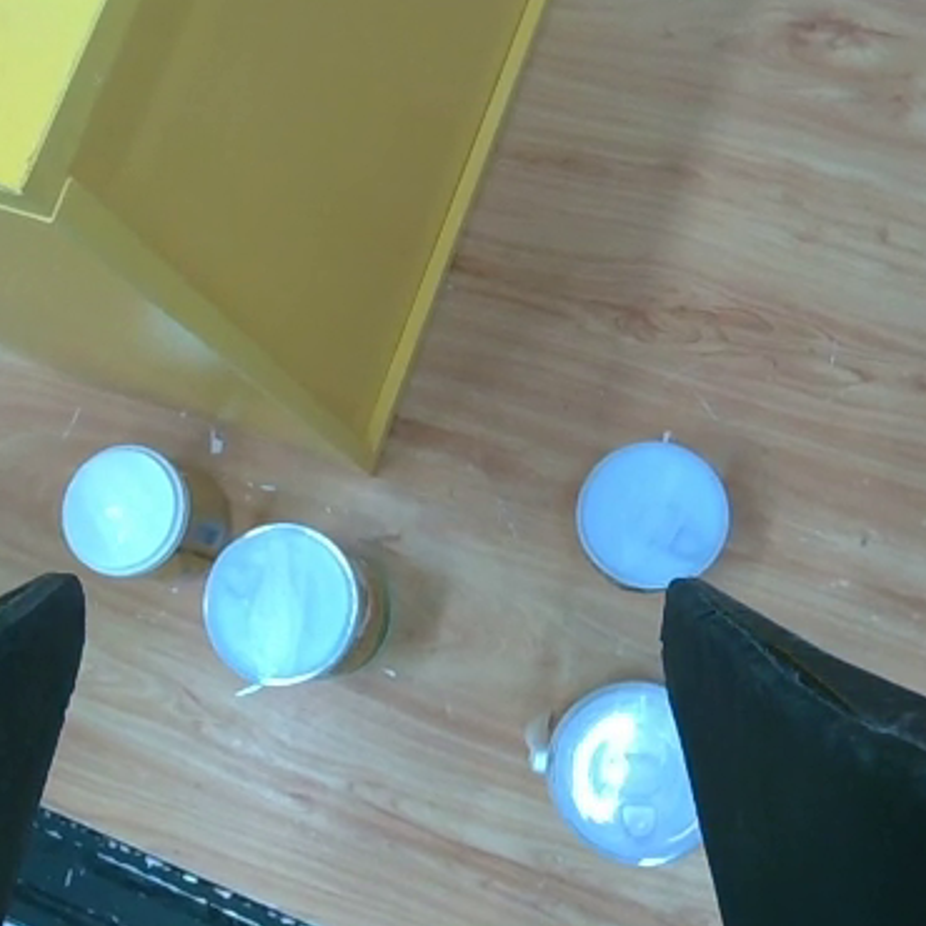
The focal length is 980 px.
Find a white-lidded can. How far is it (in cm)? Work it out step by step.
Pixel: (143, 514)
Opposite edges: (61, 511), (228, 511)
Size in the image = 228 - 61 = 167 px
Physical size ≈ 8.9 cm
Depth = focal length × physical size / size in the image = 980 × 8.9 / 167 = 52.2 cm
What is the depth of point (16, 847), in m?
0.13
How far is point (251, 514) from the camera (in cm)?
55.7
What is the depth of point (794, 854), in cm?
9.7
